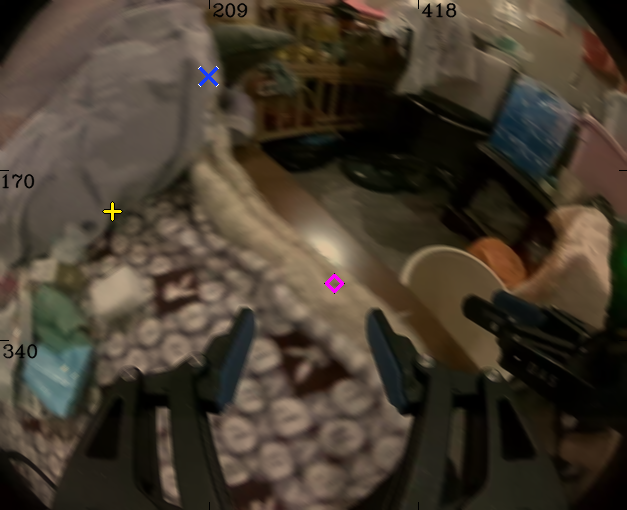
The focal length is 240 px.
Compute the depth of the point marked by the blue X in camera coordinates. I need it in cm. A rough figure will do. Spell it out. Twenty centimetres
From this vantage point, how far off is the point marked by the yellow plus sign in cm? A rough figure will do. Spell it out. Twenty-two centimetres
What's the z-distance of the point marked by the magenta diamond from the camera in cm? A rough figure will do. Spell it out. Nineteen centimetres
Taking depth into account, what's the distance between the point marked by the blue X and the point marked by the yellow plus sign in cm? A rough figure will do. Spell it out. Twenty centimetres
